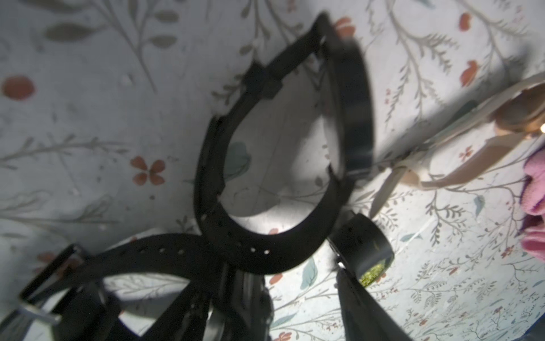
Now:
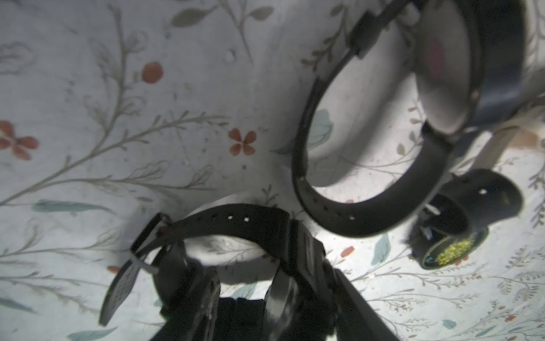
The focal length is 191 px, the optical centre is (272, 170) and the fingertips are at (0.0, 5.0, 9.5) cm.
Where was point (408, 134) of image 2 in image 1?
[325, 168]
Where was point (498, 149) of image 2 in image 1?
[391, 186]
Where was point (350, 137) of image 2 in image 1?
[270, 170]
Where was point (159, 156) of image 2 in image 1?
[34, 184]
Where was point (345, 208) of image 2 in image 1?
[262, 240]
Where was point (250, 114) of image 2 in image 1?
[156, 142]
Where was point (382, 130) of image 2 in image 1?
[300, 164]
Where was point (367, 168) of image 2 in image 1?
[289, 198]
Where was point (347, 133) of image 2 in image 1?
[266, 165]
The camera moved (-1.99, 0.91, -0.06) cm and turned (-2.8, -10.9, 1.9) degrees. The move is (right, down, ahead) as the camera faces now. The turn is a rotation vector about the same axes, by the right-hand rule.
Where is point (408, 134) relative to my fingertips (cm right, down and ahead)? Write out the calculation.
In image 1: (325, 168)
Lens distortion: small
Corrected for the turn = (325, 168) rotated by (2.8, 10.9, -1.9) degrees = (367, 156)
Shift in x = 367 - 408 = -41 px
Pixels from centre = 367 - 272 = 95 px
Depth = (focal length × move right - pixels from centre × move ahead) / shift = (191 × (-1.99) - 95 × (-0.06)) / (-41) = (-380.09 - (-5.7)) / (-41) = -374.39 / (-41) = 9.1 cm
Right of the camera = (x - centre x) × depth / focal length = (408 - 272) × 9.1 / 191 = 6.5 cm
Down from the camera = (y - centre y) × depth / focal length = (134 - 170) × 9.1 / 191 = -1.7 cm
Offset = (right, down, depth) - fingertips = (6.5, -1.7, 9.1) - (0.0, 5.0, 9.5) = (6.5, -6.7, -0.4) cm
Between the fingers? no
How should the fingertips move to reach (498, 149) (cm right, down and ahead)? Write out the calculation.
In image 1: (391, 186)
Lens distortion: small
Corrected for the turn = (391, 186) rotated by (2.8, 10.9, -1.9) degrees = (449, 173)
Shift in x = 449 - 498 = -49 px
Pixels from centre = 449 - 272 = 177 px
Depth = (focal length × move right - pixels from centre × move ahead) / shift = (191 × (-1.99) - 177 × (-0.06)) / (-49) = (-380.09 - (-10.62)) / (-49) = -369.47 / (-49) = 7.5 cm
Right of the camera = (x - centre x) × depth / focal length = (498 - 272) × 7.5 / 191 = 8.9 cm
Down from the camera = (y - centre y) × depth / focal length = (149 - 170) × 7.5 / 191 = -0.8 cm
Offset = (right, down, depth) - fingertips = (8.9, -0.8, 7.5) - (0.0, 5.0, 9.5) = (8.9, -5.8, -2.0) cm
Between the fingers? no
